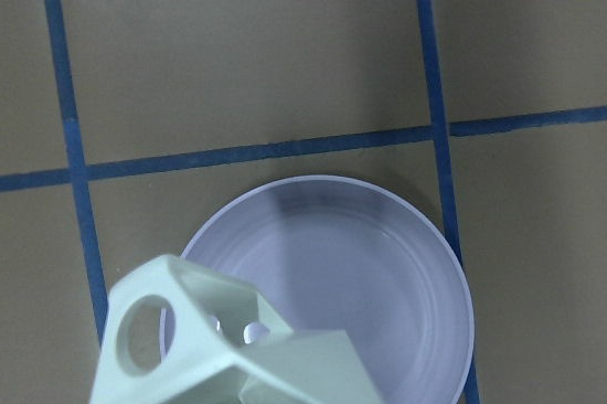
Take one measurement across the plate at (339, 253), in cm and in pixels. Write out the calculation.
Actual size ≈ 17.9 cm
Edges: (248, 193), (469, 364)
Size in pixels = √((469 − 248)² + (364 − 193)²) = 279 px
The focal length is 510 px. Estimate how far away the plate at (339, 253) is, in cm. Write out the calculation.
Distance from the camera = focal length × actual size / size in pixels = 510 × 17.9 / 279 = 32.7 cm
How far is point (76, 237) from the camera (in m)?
0.328
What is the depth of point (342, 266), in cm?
34.4
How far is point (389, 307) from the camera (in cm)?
34.9
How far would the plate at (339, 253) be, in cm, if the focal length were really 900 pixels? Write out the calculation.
Distance from the camera = focal length × actual size / size in pixels = 900 × 17.9 / 279 = 57.7 cm
